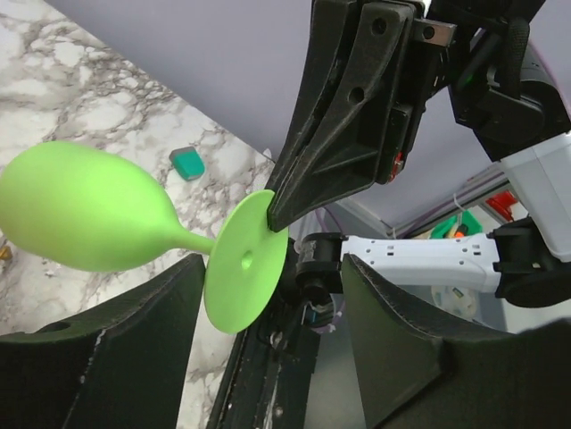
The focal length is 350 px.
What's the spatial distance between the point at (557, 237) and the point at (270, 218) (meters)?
0.320 metres.

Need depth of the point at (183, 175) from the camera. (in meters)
0.576 metres.

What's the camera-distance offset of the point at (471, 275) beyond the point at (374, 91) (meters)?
0.228 metres.

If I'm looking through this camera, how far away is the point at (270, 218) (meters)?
0.186 metres.

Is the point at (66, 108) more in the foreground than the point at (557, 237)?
No.

